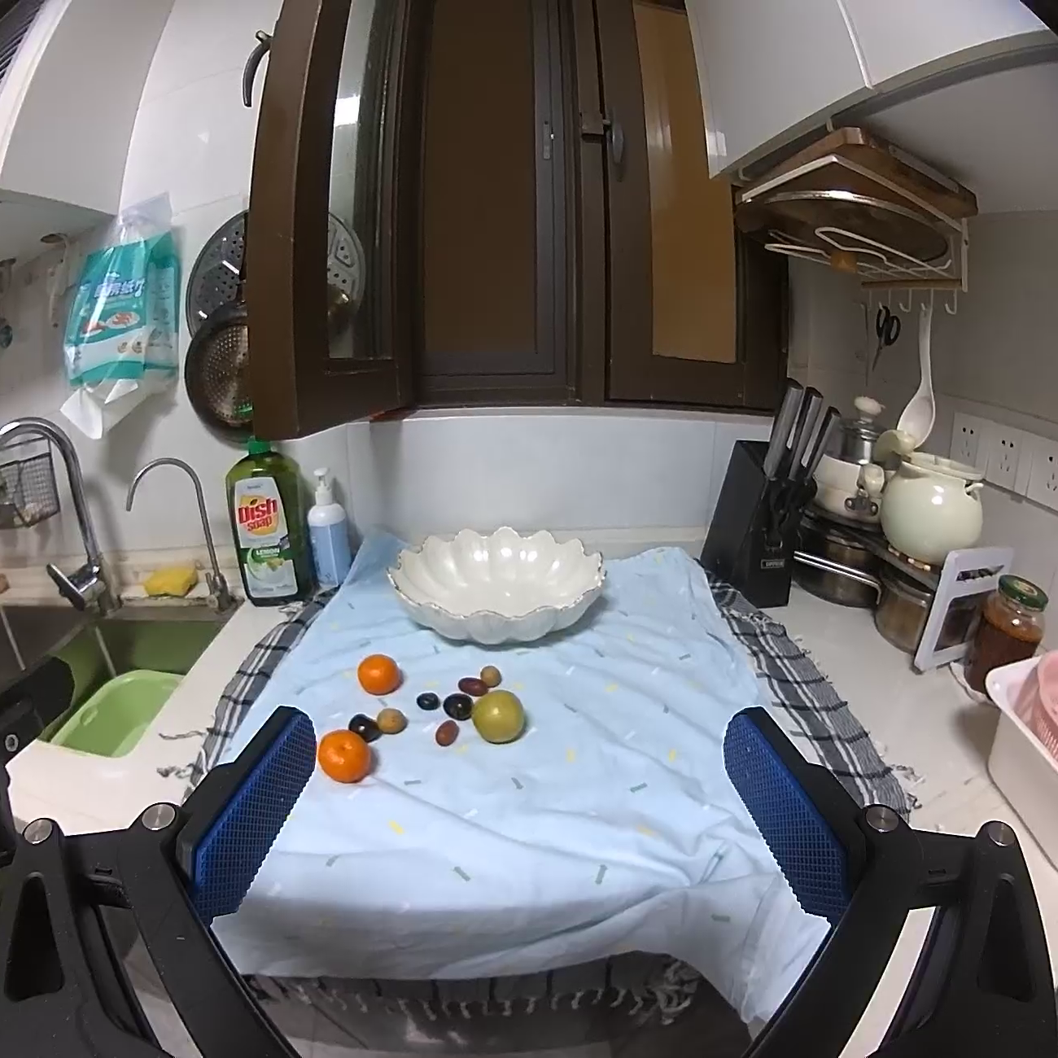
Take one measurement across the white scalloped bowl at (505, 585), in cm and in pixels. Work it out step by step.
Real size ≈ 27.3 cm
Opposite edges: (397, 592), (603, 579)
Size in the image = √((603 − 397)² + (592 − 579)²) = 206 px
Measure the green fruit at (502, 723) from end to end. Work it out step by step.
Real size ≈ 4.9 cm
Opposite edges: (486, 693), (512, 741)
Size in the image = √((512 − 486)² + (741 − 693)²) = 55 px
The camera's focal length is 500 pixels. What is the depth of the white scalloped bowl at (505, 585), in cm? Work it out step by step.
Distance from the camera = focal length × real size / size in the image = 500 × 27.3 / 206 = 66.3 cm
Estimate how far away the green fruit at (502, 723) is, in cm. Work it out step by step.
Distance from the camera = focal length × real size / size in the image = 500 × 4.9 / 55 = 44.5 cm
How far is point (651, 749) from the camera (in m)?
0.424
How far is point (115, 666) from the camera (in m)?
0.695
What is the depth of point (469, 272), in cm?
77.9
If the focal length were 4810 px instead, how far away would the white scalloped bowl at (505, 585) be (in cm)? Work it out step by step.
Distance from the camera = focal length × real size / size in the image = 4810 × 27.3 / 206 = 637.4 cm
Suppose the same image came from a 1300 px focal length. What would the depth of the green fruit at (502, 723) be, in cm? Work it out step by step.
Distance from the camera = focal length × real size / size in the image = 1300 × 4.9 / 55 = 115.8 cm
